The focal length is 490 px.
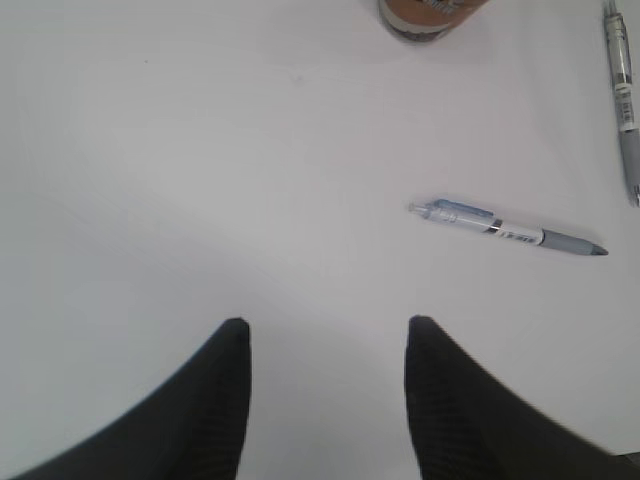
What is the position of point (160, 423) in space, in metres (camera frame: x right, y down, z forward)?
(-0.024, 0.030, 0.075)

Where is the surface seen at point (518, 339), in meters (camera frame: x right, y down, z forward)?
(0.130, 0.076, 0.326)

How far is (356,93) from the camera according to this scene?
303 mm

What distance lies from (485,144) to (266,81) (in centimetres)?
14.7

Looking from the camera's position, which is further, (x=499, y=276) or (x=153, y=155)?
(x=499, y=276)

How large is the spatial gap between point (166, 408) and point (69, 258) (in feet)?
0.715

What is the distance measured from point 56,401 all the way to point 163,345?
0.060 metres

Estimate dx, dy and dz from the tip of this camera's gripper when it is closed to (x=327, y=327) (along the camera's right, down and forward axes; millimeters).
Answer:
(2, 31, 177)

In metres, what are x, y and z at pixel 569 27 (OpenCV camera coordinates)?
(0.169, -0.133, 0.337)

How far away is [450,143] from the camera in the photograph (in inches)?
12.47

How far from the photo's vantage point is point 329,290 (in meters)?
0.298

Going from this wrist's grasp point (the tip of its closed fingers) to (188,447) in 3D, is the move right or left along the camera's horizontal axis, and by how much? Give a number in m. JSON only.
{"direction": "left", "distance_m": 0.021}

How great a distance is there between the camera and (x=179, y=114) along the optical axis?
0.919 ft

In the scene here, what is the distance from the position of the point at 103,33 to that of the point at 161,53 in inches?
1.24

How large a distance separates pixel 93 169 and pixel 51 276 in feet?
0.201

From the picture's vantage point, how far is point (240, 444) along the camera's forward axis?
0.107 m

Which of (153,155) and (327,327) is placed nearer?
(153,155)

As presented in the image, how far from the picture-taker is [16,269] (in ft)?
0.857

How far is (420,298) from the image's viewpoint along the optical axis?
1.020 ft

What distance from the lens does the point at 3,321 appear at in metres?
0.260

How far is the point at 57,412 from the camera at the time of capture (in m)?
0.265

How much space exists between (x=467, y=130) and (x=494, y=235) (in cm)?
7.1

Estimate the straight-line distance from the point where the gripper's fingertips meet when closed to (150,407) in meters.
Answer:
0.050

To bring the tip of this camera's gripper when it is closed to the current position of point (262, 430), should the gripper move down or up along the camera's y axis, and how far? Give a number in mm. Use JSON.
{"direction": "down", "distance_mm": 89}

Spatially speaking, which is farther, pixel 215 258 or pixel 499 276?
pixel 499 276
